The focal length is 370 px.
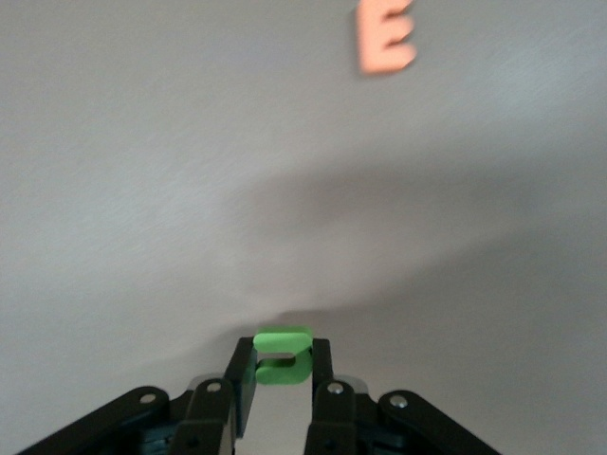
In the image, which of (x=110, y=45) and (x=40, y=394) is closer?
(x=110, y=45)

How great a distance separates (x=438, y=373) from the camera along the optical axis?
181mm

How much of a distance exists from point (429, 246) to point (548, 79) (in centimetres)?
9.2

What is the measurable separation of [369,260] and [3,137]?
183mm

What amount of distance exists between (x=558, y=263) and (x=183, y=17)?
0.208 m

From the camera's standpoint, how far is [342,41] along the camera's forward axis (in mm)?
165

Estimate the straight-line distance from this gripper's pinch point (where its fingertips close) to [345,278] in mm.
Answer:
51

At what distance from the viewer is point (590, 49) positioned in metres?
0.162

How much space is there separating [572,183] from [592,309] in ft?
0.203

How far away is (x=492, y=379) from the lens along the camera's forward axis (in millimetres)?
181

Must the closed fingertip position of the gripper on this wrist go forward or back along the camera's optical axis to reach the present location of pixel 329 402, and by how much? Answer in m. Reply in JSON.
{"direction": "back", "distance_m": 0.054}

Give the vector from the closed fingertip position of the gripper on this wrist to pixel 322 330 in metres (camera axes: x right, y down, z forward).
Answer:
(0.018, -0.014, 0.016)

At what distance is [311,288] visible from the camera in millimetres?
178

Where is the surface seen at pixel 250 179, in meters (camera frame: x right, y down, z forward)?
(-0.026, -0.024, 0.172)

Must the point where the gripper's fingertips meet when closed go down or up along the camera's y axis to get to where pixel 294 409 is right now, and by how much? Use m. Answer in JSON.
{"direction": "down", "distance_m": 0.028}

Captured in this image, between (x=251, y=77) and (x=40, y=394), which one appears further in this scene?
(x=40, y=394)

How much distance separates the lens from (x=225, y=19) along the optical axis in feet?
0.540

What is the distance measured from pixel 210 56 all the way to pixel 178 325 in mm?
129

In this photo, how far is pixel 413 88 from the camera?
0.545 feet

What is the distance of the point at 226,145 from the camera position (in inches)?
6.73

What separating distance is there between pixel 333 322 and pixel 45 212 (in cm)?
14.9

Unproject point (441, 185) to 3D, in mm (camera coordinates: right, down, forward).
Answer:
(63, -22, 171)

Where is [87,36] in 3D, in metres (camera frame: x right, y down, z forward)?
(-0.100, -0.089, 0.167)

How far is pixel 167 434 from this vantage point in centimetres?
10.6
